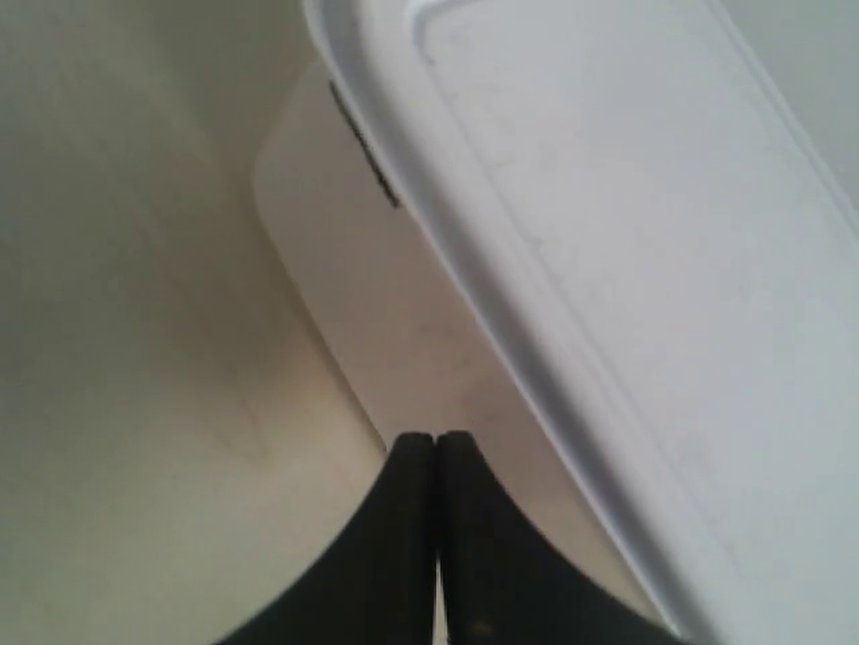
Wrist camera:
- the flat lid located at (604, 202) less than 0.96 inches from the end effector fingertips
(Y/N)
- N
